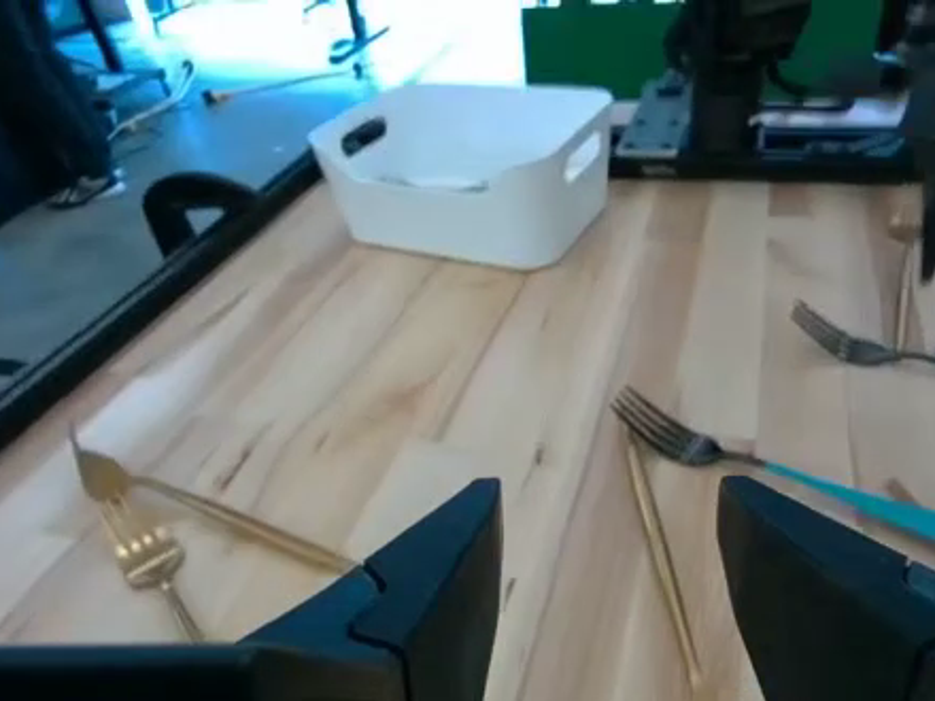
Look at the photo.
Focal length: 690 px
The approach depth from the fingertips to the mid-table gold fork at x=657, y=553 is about 15.5 cm.
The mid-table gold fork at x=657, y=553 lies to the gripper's right.
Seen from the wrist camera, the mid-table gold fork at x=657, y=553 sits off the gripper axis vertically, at 11.0 cm down.
